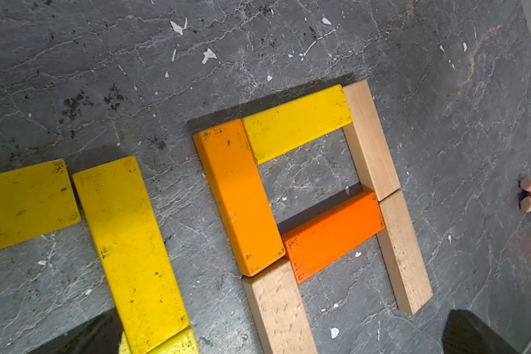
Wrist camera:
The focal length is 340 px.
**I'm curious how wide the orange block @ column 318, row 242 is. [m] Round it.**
Approximately 0.03 m

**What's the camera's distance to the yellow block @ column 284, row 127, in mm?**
Approximately 232 mm

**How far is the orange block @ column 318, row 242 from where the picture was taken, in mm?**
Approximately 235 mm

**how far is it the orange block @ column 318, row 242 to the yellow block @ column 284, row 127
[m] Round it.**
Approximately 0.08 m

